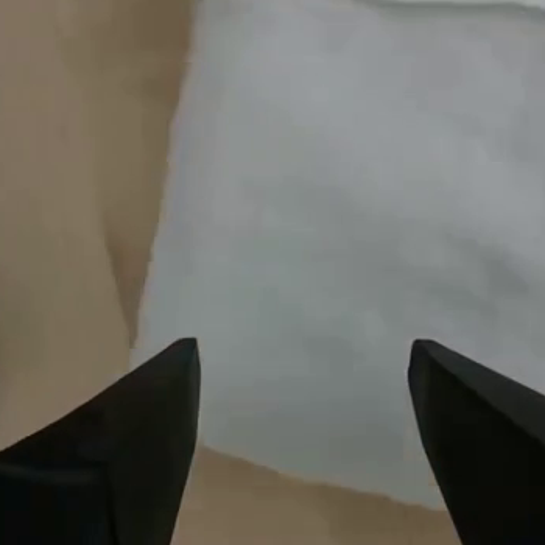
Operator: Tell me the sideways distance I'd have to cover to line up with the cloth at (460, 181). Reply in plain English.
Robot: The horizontal offset in the image from the tool tip to the cloth at (460, 181) is 0.053 meters right.
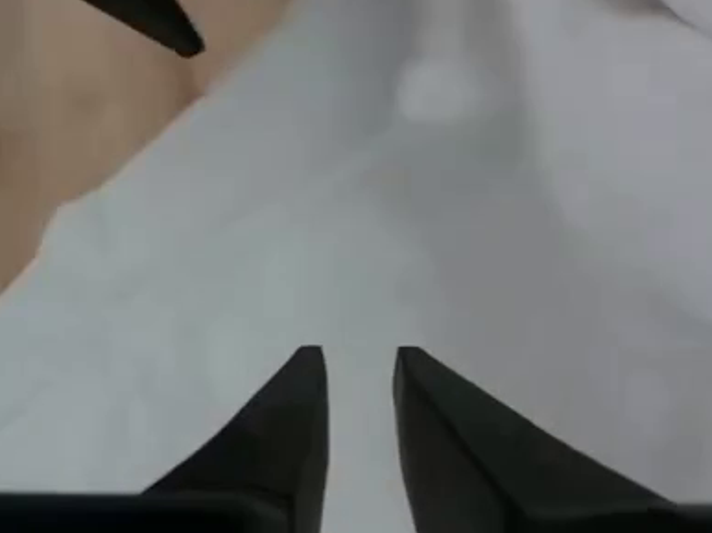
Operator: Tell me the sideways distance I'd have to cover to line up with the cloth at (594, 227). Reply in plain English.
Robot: The horizontal offset in the image from the tool tip to the cloth at (594, 227) is 0.089 meters right.
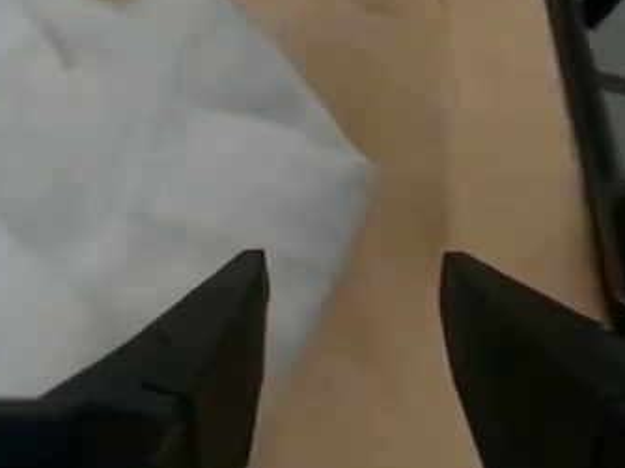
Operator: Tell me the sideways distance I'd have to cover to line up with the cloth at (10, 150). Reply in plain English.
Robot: The horizontal offset in the image from the tool tip to the cloth at (10, 150) is 0.098 meters left.
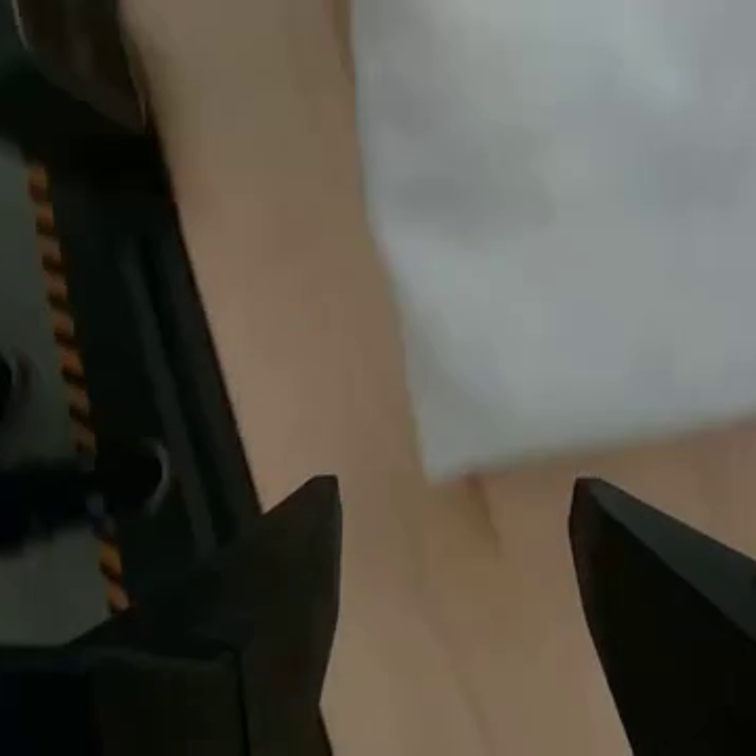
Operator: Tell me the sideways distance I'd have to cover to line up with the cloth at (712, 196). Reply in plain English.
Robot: The horizontal offset in the image from the tool tip to the cloth at (712, 196) is 0.068 meters right.
